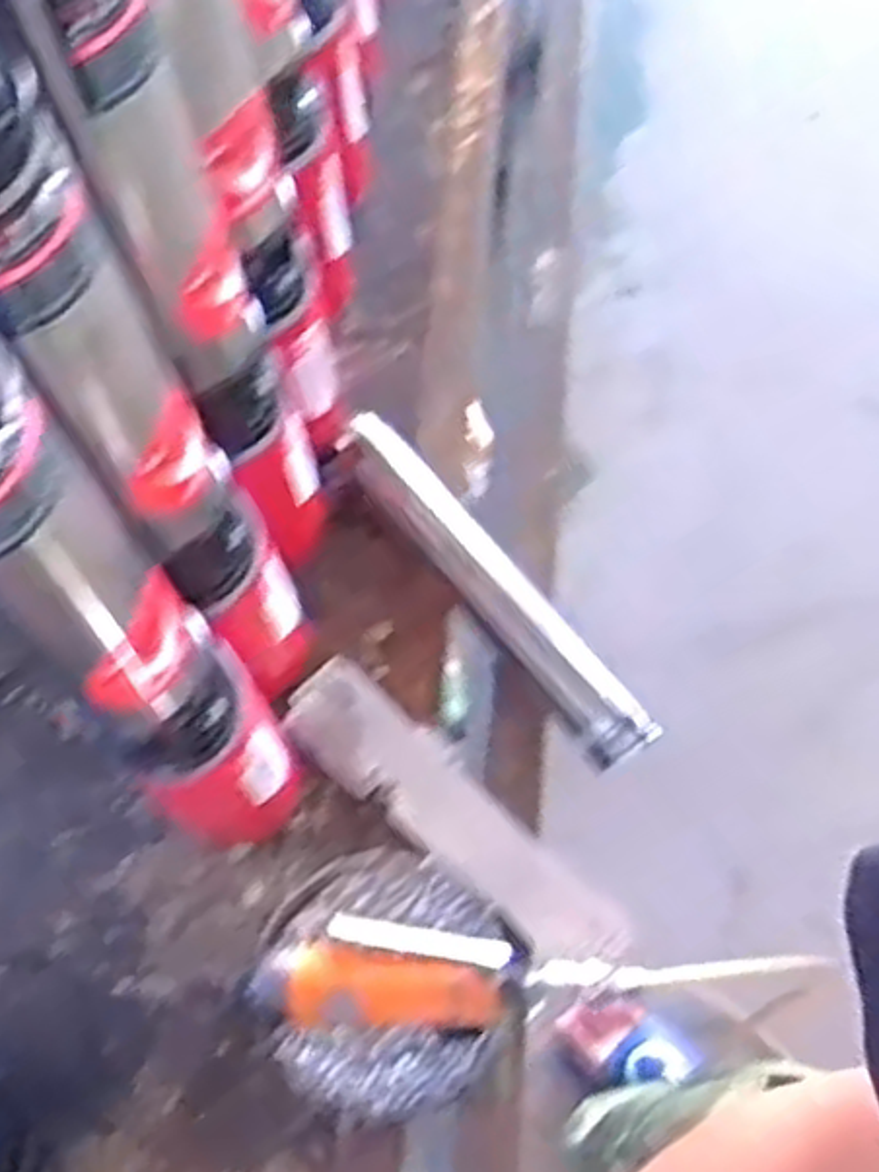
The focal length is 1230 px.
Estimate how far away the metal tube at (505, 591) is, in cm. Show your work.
Edges: (352, 417), (633, 753)
Physical span ≈ 27.3 cm
Apparent span = √((633 - 352)² + (753 - 417)²) = 438 px
Distance from the camera = focal length · physical span / apparent span = 1230 · 27.3 / 438 = 76.7 cm
